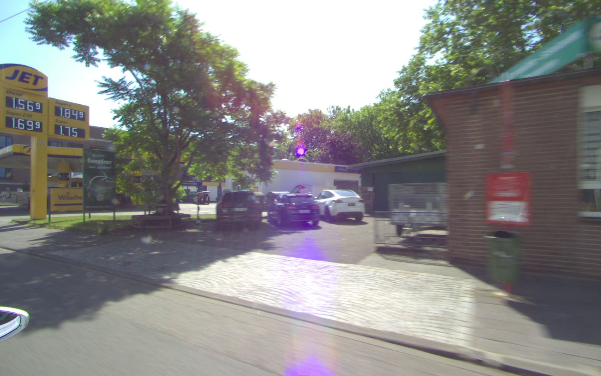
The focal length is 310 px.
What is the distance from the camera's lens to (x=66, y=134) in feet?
58.6

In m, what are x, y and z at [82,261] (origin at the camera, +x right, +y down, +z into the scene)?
(-5.02, 1.50, 7.05)

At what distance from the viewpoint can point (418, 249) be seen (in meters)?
7.13

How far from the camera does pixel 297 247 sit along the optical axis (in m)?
8.52

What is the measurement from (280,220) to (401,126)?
12.8 meters

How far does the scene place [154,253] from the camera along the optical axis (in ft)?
26.0

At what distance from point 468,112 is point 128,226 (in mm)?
13079

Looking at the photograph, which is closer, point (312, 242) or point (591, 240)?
point (591, 240)

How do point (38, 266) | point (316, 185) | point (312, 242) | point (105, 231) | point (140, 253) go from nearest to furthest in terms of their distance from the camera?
point (38, 266) < point (140, 253) < point (312, 242) < point (105, 231) < point (316, 185)

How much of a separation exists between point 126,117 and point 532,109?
15691mm

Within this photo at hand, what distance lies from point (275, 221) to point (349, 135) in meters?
26.8

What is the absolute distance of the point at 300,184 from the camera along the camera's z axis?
3035cm

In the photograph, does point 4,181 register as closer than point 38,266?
No

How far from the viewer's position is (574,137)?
5.38m

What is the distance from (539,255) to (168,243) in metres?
9.22

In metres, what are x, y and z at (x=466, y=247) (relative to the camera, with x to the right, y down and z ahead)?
(3.35, 1.05, 6.23)

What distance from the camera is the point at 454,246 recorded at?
20.8 feet

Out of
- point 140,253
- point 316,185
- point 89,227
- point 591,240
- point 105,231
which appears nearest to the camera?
point 591,240

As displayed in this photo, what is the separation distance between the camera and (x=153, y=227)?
12631mm

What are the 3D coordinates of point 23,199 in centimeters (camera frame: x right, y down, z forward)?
(-4098, 85, 4534)

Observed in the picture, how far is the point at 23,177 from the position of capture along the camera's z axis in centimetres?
6381

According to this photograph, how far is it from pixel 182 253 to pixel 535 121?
328 inches

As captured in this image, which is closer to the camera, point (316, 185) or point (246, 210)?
point (246, 210)
